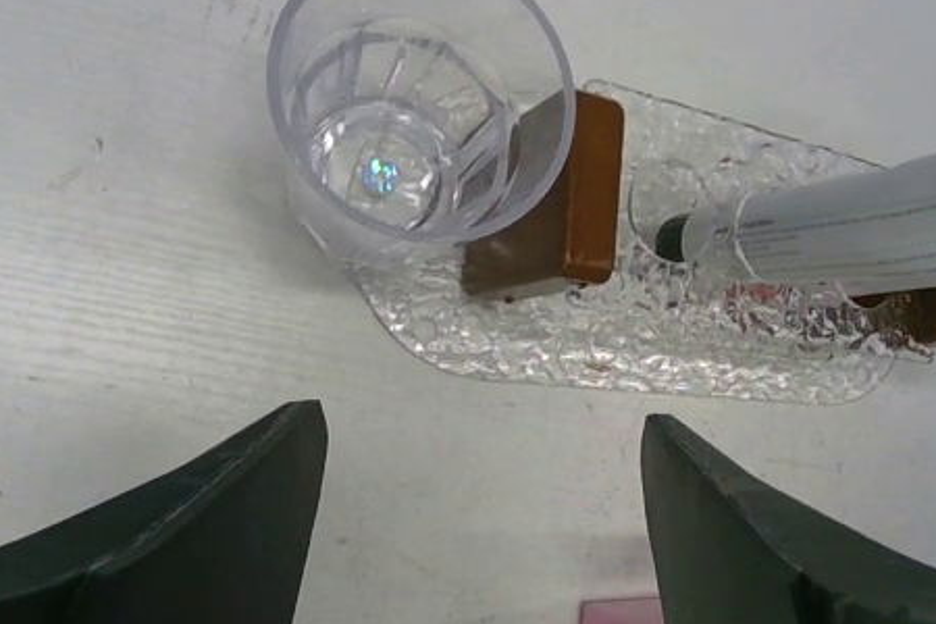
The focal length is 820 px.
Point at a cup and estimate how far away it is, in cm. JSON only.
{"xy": [421, 94], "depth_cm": 29.9}
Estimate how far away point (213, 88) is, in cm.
28.3
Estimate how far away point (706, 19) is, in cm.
37.8
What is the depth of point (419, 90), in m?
0.295
